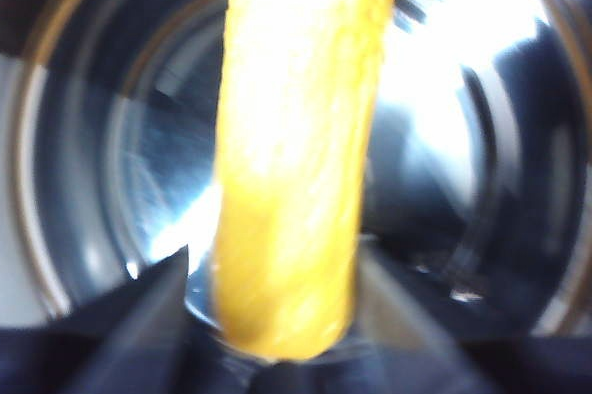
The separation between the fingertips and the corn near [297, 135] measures 3.9 centimeters.
